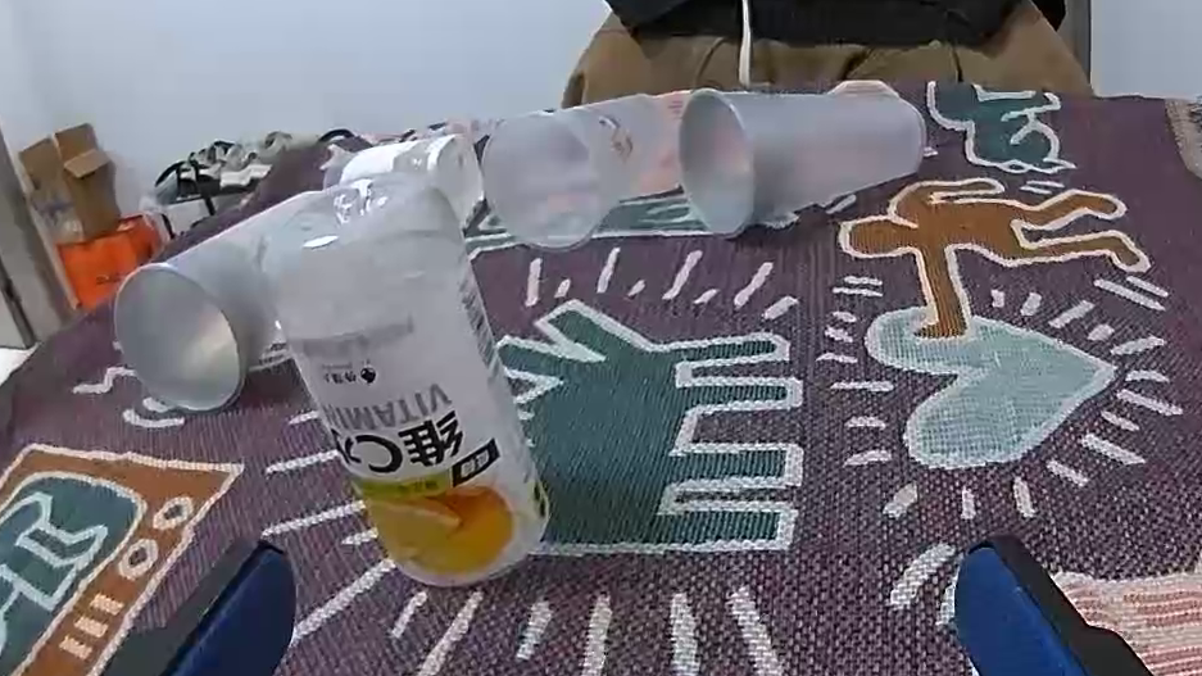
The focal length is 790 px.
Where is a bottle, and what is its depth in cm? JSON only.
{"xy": [370, 277], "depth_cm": 20.7}
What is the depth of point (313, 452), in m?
0.34
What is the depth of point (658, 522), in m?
0.27
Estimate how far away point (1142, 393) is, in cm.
27.4
